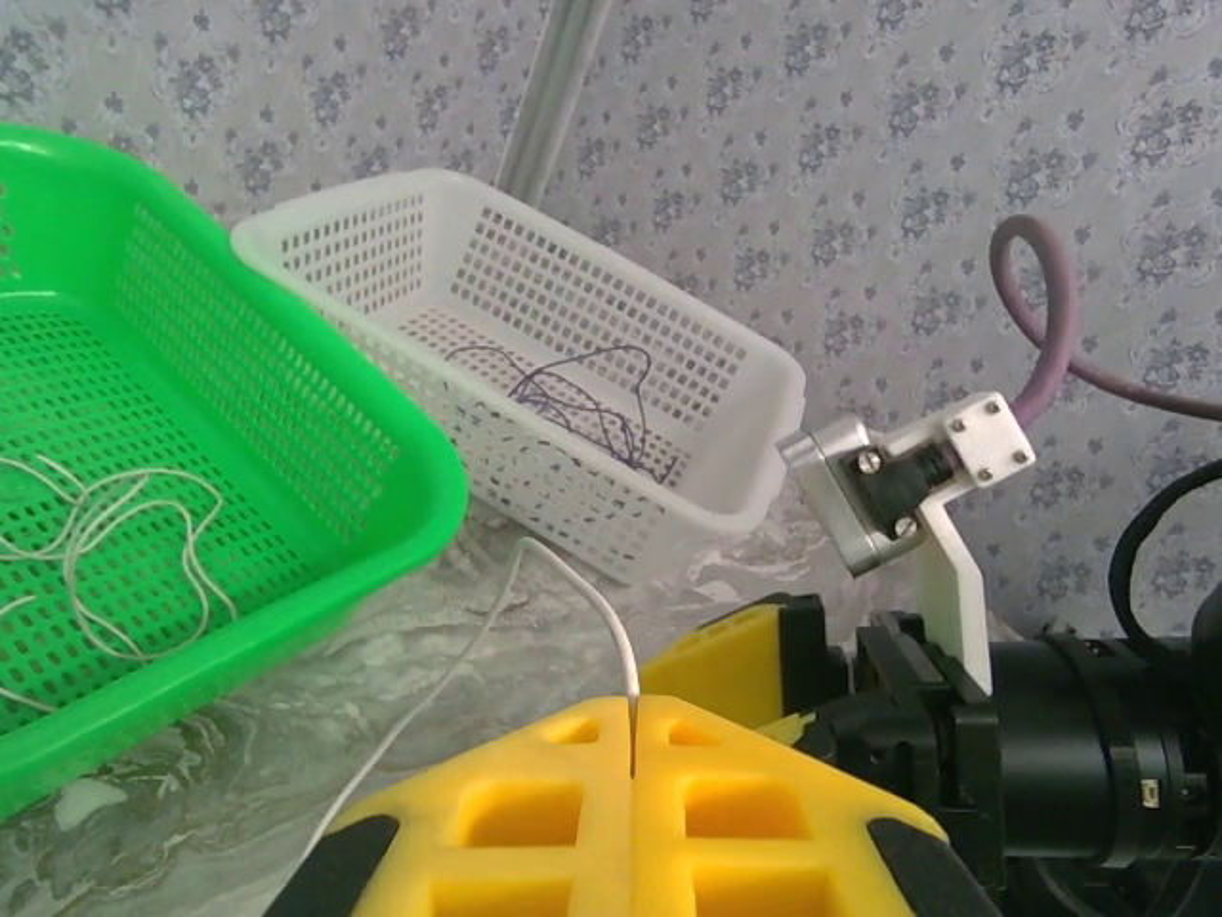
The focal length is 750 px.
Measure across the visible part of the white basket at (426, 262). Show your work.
Physical span ≈ 34.5 cm
Edges: (266, 212), (768, 504)
Span in the image = √((768 − 266)² + (504 − 212)²) = 581 px
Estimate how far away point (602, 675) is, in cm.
42.5
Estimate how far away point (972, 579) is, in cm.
18.6
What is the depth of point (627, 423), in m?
0.622
